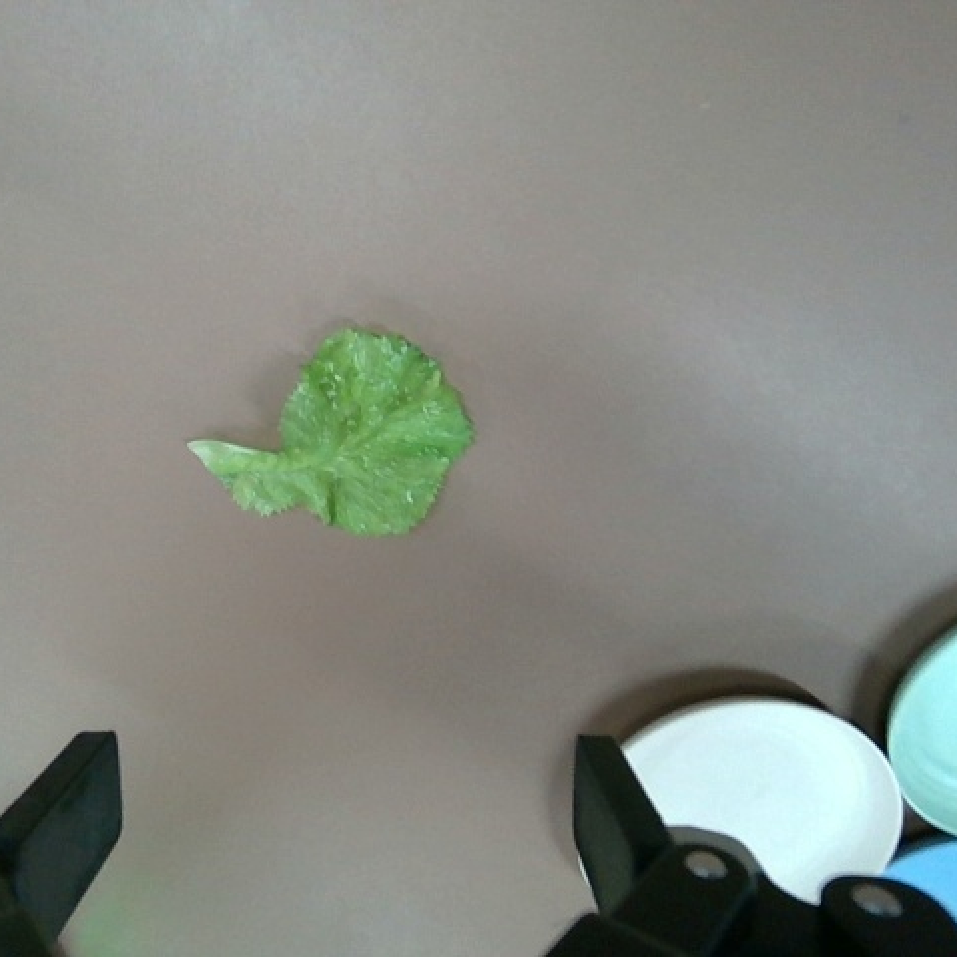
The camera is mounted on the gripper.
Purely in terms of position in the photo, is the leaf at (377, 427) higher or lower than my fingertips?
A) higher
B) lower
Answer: A)
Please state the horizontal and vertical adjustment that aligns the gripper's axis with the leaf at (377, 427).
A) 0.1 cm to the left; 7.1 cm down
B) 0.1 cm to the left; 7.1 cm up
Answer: B)
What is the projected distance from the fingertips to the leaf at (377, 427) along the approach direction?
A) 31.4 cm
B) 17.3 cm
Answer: A)
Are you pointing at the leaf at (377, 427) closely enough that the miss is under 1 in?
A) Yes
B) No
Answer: B)
